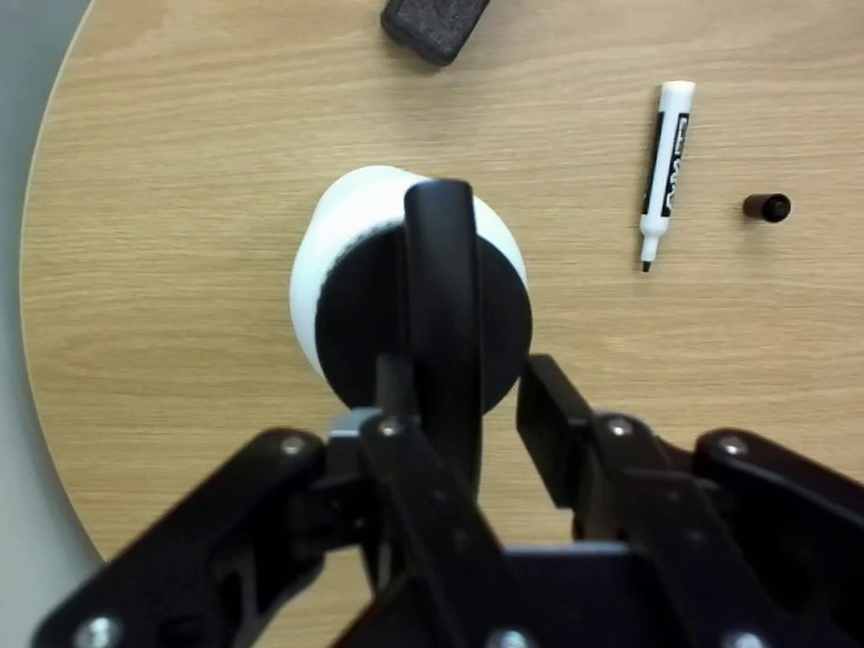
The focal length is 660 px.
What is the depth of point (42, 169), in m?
0.41
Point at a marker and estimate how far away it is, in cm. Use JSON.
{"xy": [675, 102], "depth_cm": 40.2}
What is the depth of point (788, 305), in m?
0.45
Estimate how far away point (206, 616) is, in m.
0.08
